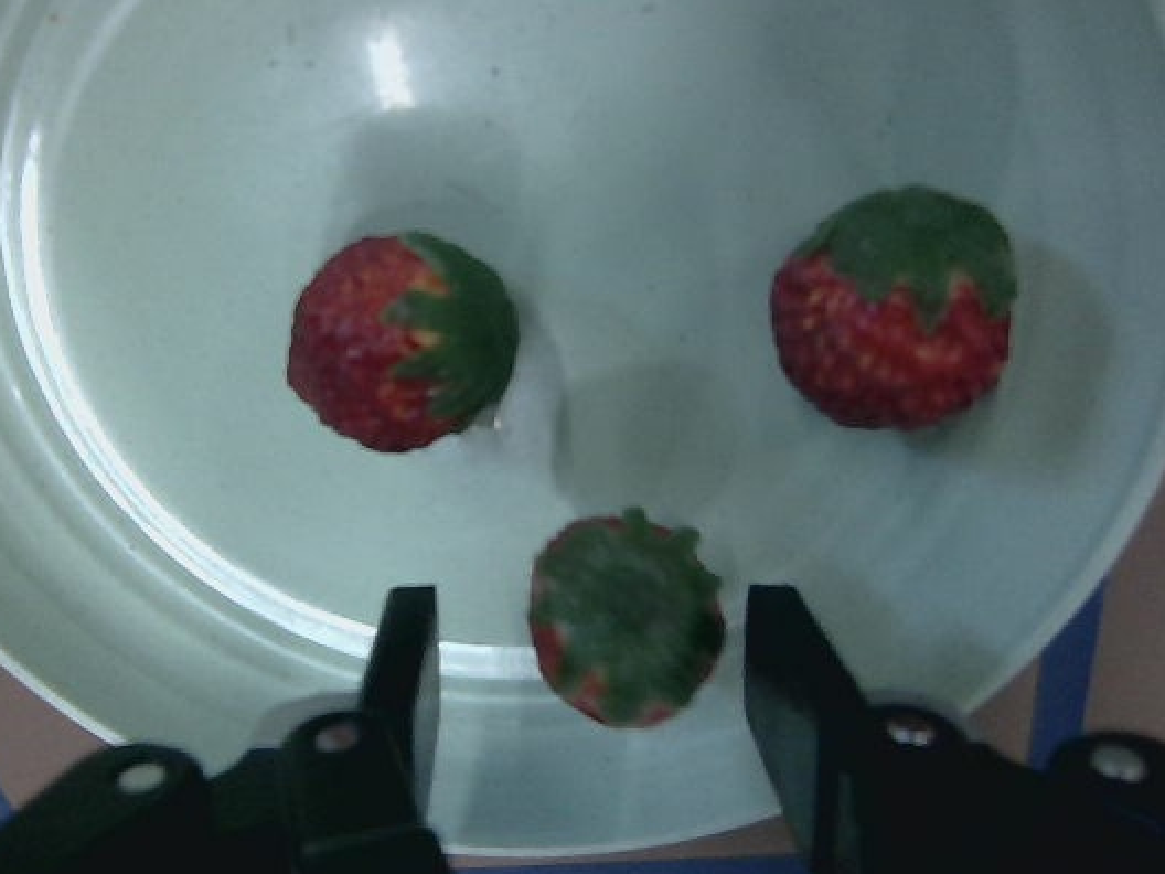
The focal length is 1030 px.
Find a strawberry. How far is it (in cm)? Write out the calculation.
Pixel: (892, 301)
Endpoints: (771, 307), (1009, 307)
Size in pixels = 1009 − 771 = 238 px
Physical size ≈ 3.0 cm
Depth = focal length × physical size / size in pixels = 1030 × 3.0 / 238 = 13.0 cm
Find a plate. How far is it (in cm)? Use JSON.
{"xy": [102, 102], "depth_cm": 14.4}
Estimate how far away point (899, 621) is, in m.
0.17
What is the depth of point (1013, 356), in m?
0.15
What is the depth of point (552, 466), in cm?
17.3
